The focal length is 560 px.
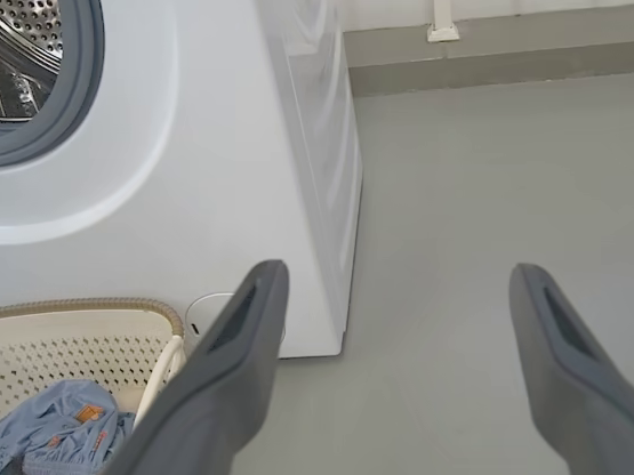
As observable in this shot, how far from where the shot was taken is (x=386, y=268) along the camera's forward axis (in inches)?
29.68

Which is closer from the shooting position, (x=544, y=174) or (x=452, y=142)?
(x=544, y=174)

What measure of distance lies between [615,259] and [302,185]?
17.35 inches

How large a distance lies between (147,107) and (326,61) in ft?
0.774

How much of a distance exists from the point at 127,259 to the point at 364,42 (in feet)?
2.718

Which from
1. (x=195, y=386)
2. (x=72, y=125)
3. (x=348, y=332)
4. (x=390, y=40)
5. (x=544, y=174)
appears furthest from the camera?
(x=390, y=40)

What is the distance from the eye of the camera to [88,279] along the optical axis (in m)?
0.595

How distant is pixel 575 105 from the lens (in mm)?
1002

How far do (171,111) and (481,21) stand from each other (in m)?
1.010

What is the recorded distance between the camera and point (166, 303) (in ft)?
1.987

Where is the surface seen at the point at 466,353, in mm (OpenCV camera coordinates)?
(164, 127, 625)

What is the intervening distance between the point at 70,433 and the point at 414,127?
740 millimetres

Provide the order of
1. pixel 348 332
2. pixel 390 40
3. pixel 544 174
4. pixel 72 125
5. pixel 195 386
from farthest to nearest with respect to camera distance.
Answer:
pixel 390 40 > pixel 544 174 > pixel 348 332 > pixel 72 125 > pixel 195 386

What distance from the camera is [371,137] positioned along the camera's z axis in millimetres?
1038

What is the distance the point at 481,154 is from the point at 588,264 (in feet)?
0.995

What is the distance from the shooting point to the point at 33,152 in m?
0.520

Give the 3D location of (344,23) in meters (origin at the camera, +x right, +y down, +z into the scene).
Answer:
(0.060, -0.486, 1.253)

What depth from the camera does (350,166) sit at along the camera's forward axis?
782 mm

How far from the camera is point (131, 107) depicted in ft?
1.569

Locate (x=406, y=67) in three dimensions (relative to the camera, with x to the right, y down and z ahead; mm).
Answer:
(179, -343, 1116)

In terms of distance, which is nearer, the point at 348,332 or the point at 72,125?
the point at 72,125

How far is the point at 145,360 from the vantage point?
62.9 centimetres

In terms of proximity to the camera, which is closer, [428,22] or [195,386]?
[195,386]
